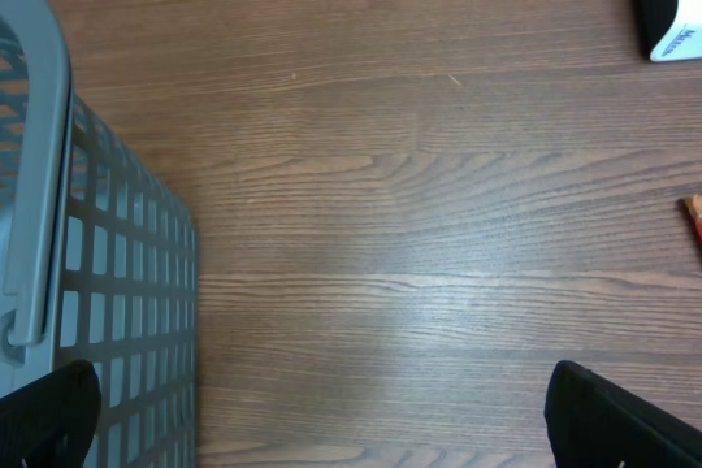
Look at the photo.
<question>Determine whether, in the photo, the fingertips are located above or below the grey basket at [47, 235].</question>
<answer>below</answer>
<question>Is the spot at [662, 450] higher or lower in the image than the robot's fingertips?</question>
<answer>lower</answer>
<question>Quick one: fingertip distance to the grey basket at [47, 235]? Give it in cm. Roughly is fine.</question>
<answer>12</answer>
